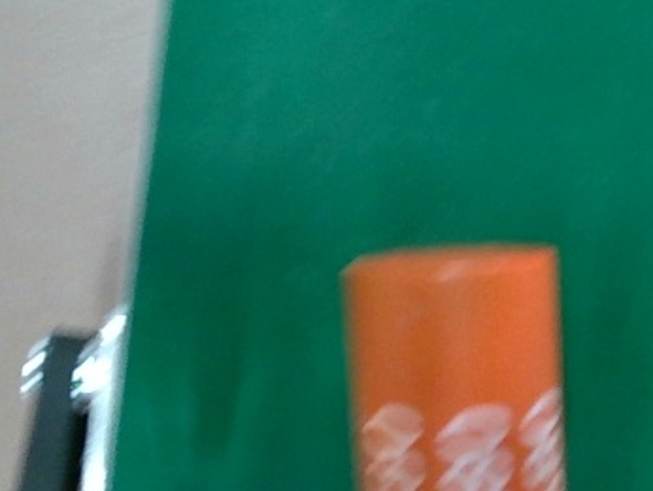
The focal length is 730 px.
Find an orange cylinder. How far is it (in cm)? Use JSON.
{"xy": [452, 327], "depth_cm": 13.6}
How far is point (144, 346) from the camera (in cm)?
17.0
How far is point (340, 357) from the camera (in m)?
0.177
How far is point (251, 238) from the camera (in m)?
0.172
